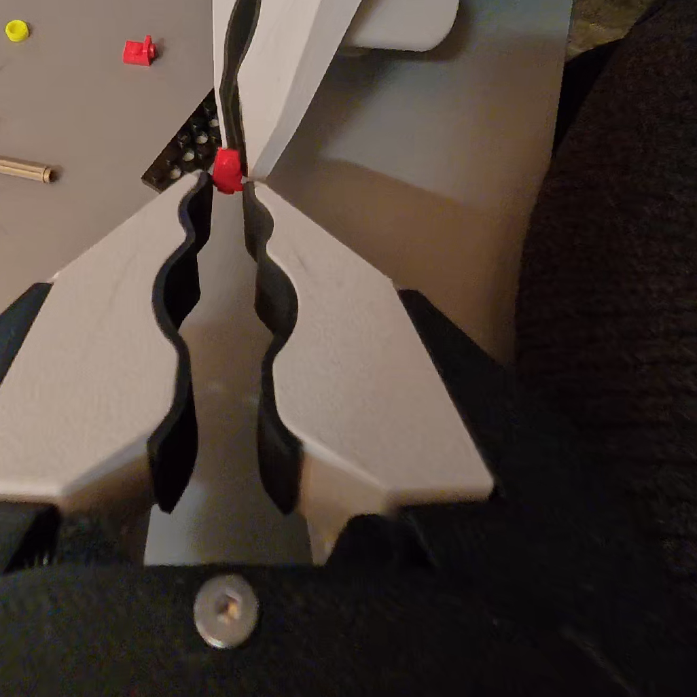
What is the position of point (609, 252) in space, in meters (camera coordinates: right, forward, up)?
(0.063, 0.151, 0.027)

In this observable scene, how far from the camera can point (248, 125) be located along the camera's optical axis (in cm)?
13.1

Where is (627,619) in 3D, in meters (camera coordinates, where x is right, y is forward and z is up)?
(0.025, 0.067, -0.025)

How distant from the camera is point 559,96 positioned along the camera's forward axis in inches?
8.16

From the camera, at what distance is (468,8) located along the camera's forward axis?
20.6 cm

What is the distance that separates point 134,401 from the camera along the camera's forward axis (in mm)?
73

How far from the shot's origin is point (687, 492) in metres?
0.128

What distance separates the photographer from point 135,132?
0.169m

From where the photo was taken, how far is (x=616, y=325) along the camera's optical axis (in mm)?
144

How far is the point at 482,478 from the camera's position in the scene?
0.075 meters

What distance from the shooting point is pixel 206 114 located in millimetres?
173

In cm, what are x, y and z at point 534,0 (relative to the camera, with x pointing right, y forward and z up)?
(7.3, 21.2, 13.9)
